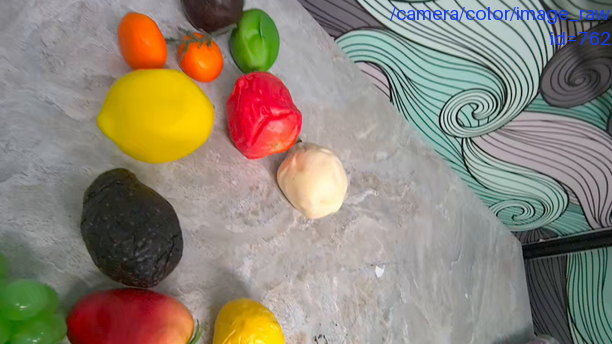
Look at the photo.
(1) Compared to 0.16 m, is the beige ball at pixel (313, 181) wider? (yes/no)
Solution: No.
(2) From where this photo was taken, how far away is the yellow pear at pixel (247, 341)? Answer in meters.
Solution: 0.222 m.
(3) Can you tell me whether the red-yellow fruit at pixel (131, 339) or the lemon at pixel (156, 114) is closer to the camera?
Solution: The red-yellow fruit.
